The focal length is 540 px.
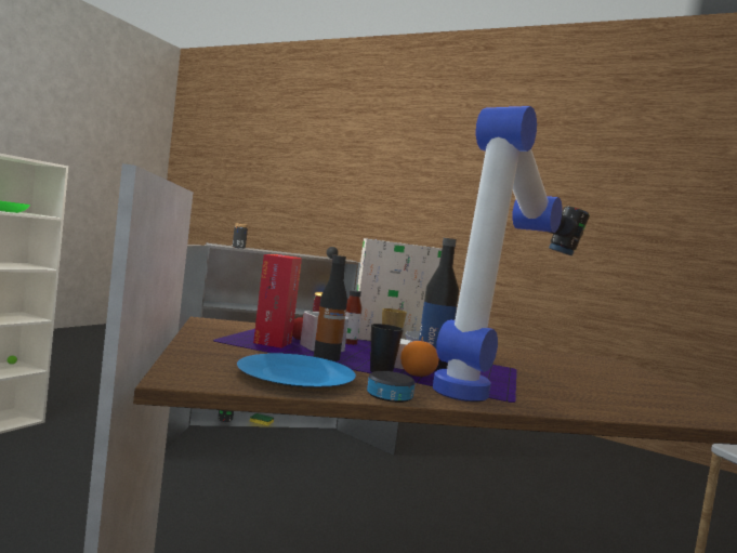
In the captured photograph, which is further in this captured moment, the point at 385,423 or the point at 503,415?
the point at 385,423

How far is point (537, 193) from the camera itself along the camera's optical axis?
1187mm

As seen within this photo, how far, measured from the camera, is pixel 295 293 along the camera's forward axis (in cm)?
129.0

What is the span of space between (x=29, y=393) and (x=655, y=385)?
99.69 inches

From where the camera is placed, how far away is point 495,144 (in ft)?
3.380

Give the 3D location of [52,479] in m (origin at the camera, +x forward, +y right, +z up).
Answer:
(1.934, -1.145, -0.738)

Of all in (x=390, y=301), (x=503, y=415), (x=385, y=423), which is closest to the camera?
(x=503, y=415)

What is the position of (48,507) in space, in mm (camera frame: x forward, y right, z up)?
(1762, -1057, -762)

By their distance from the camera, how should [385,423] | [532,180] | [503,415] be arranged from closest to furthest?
1. [503,415]
2. [532,180]
3. [385,423]

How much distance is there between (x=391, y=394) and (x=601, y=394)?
561mm

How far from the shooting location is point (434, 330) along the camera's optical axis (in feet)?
3.987

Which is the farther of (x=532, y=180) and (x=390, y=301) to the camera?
(x=390, y=301)

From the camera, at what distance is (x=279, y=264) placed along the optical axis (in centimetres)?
123.5

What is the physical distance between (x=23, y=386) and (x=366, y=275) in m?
1.955

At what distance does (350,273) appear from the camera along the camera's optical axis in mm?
2859

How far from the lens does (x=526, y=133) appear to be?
3.349 feet

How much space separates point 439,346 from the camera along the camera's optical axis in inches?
41.14

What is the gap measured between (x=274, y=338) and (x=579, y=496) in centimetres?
185.4

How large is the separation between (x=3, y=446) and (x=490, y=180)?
2.201 m

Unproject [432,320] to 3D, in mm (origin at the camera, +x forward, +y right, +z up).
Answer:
(1217, 144, -100)

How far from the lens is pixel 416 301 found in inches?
58.71

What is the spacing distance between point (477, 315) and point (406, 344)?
0.730ft

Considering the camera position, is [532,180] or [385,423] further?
[385,423]
